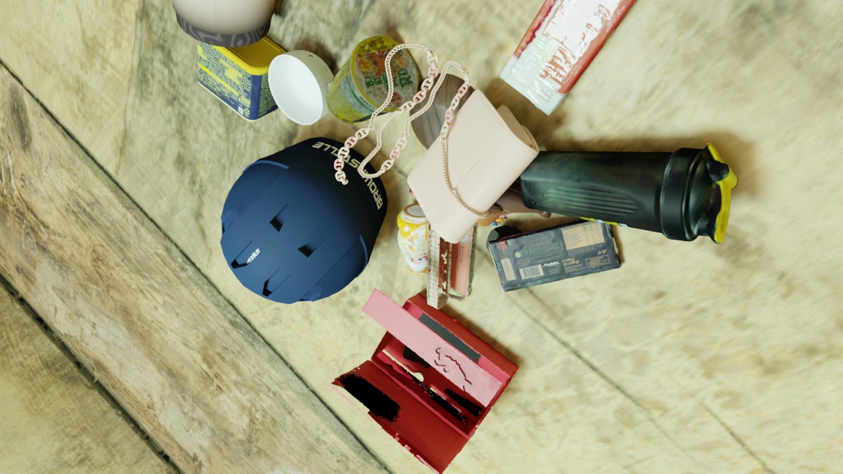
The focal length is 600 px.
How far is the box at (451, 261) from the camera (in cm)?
88.3
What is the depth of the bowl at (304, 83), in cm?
88.2
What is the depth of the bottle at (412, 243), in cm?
90.2
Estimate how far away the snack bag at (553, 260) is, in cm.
76.3
